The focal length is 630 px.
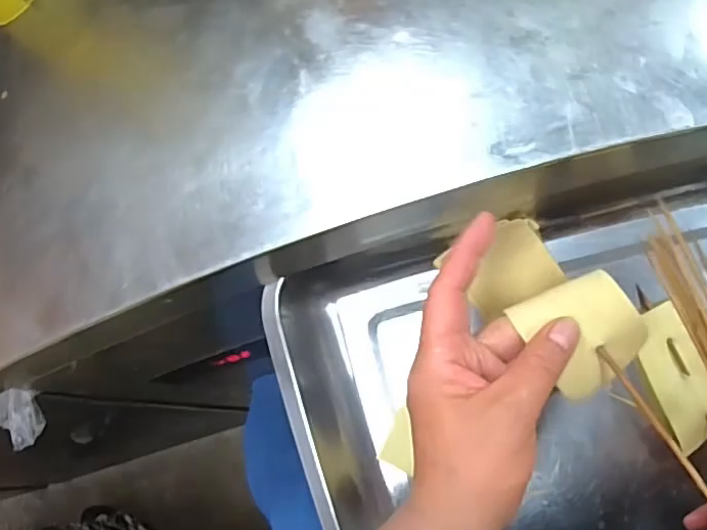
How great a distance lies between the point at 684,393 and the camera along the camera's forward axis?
32.9 cm

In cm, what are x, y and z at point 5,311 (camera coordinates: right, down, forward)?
(-25.3, 2.0, 40.3)

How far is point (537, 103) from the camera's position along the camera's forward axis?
0.303 m

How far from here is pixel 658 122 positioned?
28.1 centimetres

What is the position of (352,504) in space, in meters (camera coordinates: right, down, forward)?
(-0.004, 0.147, 0.373)

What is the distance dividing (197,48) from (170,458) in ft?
3.104

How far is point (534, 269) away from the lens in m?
0.371

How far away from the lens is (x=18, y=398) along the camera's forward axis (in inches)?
18.97

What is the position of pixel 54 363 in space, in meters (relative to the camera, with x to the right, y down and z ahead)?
(-0.242, 0.066, 0.458)

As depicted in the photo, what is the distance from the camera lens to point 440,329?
28.7 cm

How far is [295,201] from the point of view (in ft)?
1.094

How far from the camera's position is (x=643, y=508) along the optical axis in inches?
13.72

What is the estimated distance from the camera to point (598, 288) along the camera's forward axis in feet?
0.939
